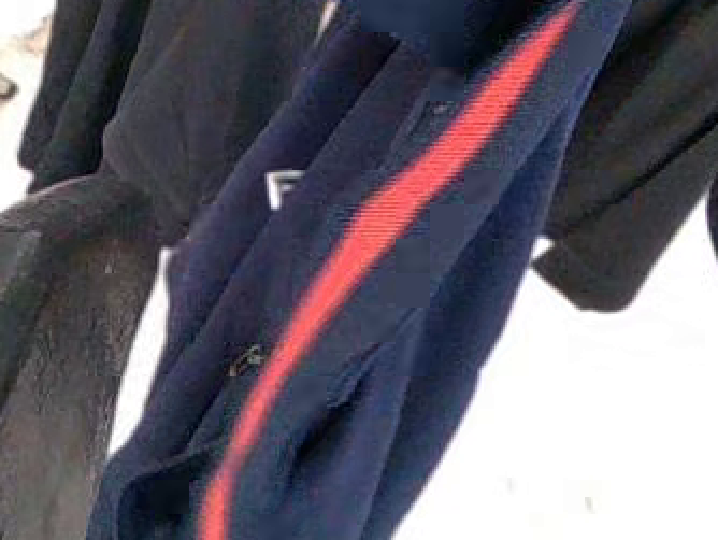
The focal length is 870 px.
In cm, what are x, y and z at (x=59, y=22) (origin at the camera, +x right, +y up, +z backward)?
(-24.6, 20.2, -68.3)

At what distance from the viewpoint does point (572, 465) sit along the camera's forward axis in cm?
108.2

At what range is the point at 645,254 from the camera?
0.56 metres

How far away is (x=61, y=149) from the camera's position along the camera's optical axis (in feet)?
2.29

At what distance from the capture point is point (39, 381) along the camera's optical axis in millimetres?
64

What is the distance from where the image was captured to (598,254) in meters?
0.58

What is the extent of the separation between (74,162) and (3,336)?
2.209 feet

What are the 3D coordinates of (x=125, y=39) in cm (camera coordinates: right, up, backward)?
(-17.3, 17.1, -62.5)

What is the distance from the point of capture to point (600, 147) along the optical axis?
550 mm

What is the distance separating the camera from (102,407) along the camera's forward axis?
83mm

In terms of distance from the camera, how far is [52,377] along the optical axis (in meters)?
0.07

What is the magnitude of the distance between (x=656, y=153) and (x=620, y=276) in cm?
8.9

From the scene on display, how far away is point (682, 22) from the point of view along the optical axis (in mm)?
490

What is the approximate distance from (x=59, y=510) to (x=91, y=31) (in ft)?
2.10

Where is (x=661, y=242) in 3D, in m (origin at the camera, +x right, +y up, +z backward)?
(0.184, 0.018, -0.547)
